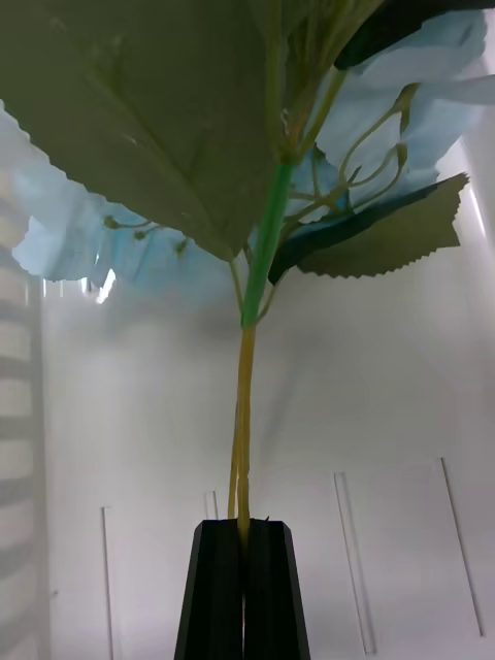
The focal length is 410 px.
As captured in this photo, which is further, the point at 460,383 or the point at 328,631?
the point at 460,383

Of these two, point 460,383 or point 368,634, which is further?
point 460,383

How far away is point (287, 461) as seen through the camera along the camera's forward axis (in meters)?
0.187

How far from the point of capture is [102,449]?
190 mm

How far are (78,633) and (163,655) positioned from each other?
0.037 metres

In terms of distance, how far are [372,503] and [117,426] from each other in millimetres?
124

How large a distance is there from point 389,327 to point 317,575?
0.392 ft

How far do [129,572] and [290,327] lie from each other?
133mm

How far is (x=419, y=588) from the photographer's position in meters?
0.174

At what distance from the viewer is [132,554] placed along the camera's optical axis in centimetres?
17.8

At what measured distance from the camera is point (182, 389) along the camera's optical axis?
0.196 m

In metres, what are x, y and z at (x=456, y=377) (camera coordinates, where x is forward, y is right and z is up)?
(0.195, 0.102, -0.023)

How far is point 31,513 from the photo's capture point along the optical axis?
0.570 ft

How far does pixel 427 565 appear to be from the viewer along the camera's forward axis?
176 mm

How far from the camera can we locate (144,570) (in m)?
0.176

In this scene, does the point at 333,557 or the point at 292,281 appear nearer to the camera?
the point at 333,557

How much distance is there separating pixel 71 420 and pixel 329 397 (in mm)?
124

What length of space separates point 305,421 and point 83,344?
116 mm

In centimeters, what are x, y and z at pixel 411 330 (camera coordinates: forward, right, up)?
(20.1, 8.3, 0.0)

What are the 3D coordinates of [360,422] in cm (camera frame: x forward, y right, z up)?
(19.1, 5.4, -4.4)

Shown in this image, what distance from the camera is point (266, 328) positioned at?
7.98 inches
